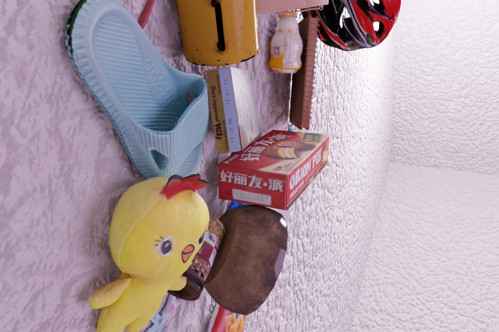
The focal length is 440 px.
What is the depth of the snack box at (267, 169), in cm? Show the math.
Edge pixels: (218, 163), (326, 163)
Real size ≈ 18.0 cm
Size in pixels = 326 − 218 = 108 px
Depth = focal length × real size / size in pixels = 440 × 18.0 / 108 = 73.3 cm
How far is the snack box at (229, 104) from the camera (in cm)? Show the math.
Edge pixels: (224, 67), (238, 151)
Real size ≈ 11.9 cm
Size in pixels = √((238 − 224)² + (151 − 67)²) = 85 px
Depth = focal length × real size / size in pixels = 440 × 11.9 / 85 = 61.6 cm
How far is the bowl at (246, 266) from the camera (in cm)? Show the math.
Edge pixels: (259, 206), (234, 312)
Real size ≈ 16.2 cm
Size in pixels = √((259 − 234)² + (312 − 206)²) = 109 px
Depth = focal length × real size / size in pixels = 440 × 16.2 / 109 = 65.4 cm
